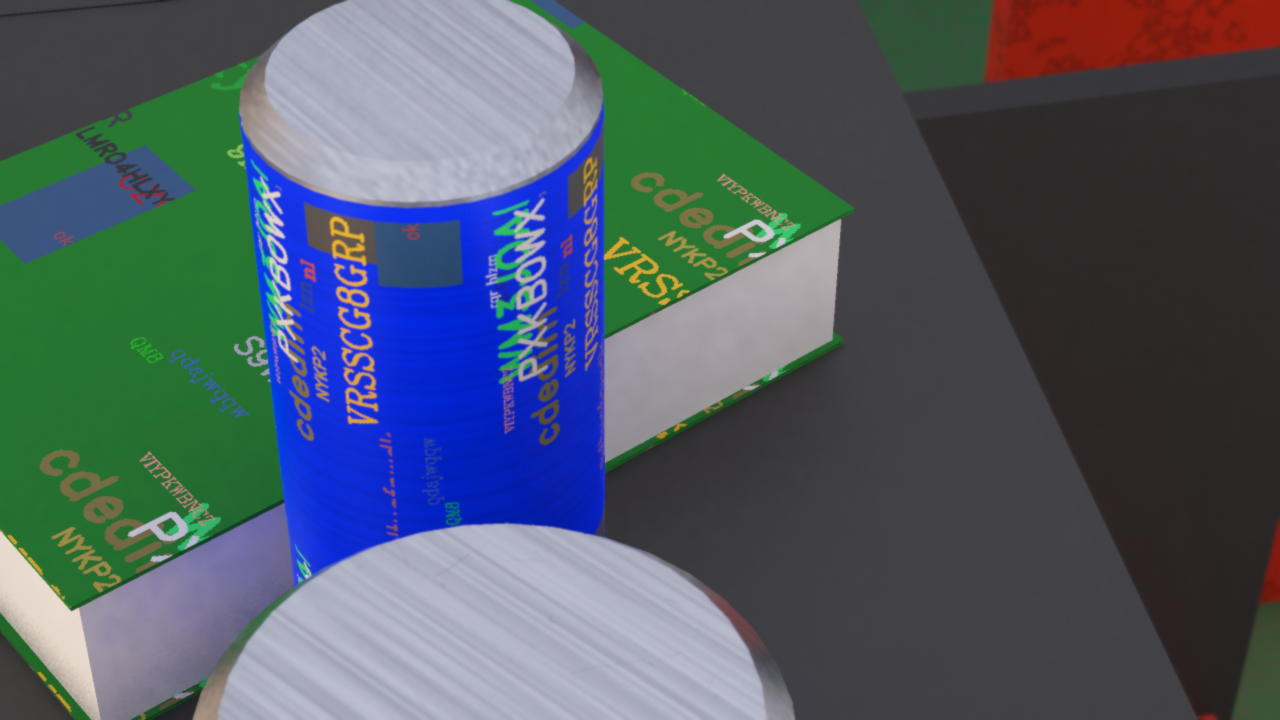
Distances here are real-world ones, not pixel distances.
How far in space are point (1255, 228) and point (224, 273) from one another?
739mm

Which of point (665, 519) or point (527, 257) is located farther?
point (665, 519)

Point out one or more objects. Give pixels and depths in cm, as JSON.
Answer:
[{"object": "can", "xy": [429, 271], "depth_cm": 35.5}]

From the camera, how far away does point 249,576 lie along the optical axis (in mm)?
445

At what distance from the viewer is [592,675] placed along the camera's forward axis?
1.006ft

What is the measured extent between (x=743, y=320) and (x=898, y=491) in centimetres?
4.6

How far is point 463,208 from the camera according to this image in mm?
349

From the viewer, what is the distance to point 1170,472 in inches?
48.16

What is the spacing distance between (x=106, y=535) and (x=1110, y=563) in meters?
0.19

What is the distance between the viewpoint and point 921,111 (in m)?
1.05

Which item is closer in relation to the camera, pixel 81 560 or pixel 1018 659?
pixel 81 560

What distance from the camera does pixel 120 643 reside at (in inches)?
17.03

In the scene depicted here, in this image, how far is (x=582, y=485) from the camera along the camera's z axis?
1.312ft

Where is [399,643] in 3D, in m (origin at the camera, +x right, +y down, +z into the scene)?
(-0.030, 0.035, 0.310)

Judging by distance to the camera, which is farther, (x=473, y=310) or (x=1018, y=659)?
(x=1018, y=659)

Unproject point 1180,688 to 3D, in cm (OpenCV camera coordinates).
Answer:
(9.8, 5.9, 45.3)

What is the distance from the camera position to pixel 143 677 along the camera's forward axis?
17.36 inches

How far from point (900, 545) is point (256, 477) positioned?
125 millimetres
